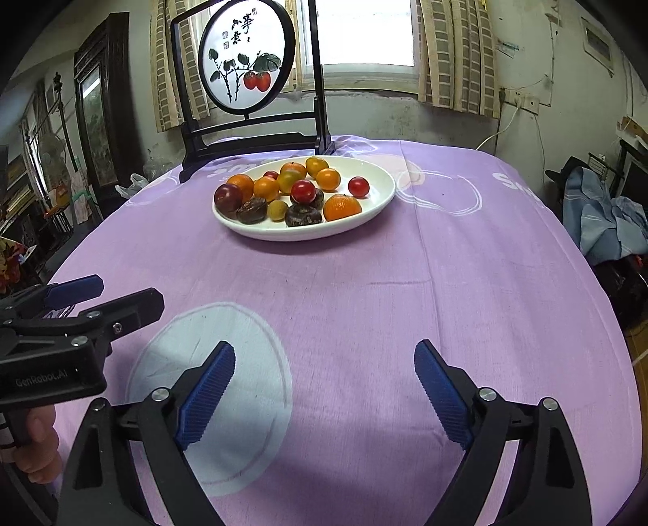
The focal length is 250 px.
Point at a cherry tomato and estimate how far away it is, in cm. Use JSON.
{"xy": [304, 192], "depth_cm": 27.8}
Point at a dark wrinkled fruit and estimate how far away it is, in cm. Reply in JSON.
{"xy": [300, 214], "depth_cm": 27.3}
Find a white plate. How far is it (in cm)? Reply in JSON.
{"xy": [381, 183], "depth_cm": 34.1}
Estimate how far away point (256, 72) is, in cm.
36.0
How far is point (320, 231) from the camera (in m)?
0.247
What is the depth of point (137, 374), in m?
0.165
